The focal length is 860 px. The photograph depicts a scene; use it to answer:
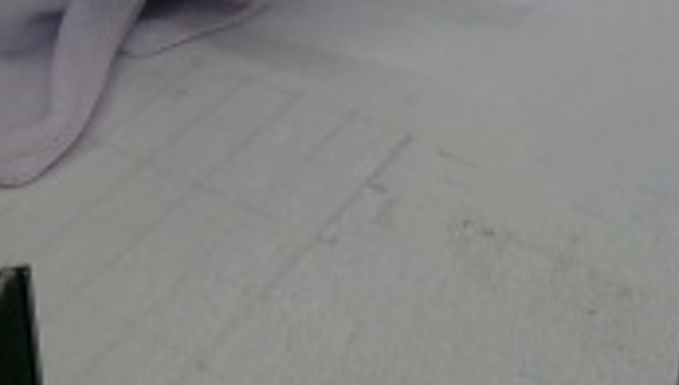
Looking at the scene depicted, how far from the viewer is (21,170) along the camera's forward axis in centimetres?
23.7

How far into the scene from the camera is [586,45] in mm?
278

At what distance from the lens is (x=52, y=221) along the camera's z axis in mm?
220

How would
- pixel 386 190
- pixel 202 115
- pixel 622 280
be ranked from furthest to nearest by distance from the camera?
1. pixel 202 115
2. pixel 386 190
3. pixel 622 280

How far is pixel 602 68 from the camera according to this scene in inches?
10.53

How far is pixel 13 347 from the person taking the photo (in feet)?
0.297

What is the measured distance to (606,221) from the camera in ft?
0.708

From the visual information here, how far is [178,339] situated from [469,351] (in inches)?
2.54

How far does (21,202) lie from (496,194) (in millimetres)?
127

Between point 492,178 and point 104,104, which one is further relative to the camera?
point 104,104

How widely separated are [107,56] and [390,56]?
0.292 ft

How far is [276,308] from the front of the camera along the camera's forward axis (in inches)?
7.72

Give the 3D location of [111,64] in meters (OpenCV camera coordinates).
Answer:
(-0.074, -0.041, 0.278)

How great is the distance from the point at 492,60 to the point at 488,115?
0.095ft

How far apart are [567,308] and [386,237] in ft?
0.150

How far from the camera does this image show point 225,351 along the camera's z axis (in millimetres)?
186

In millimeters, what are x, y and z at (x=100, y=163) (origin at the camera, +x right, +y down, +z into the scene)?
(-68, -8, 239)

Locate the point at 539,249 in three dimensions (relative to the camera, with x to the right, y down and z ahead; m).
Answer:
(0.047, 0.014, 0.208)

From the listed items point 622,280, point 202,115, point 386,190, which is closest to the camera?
point 622,280

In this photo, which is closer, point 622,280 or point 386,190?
point 622,280

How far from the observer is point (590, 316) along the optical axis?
0.193m

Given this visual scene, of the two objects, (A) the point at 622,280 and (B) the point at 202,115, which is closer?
(A) the point at 622,280
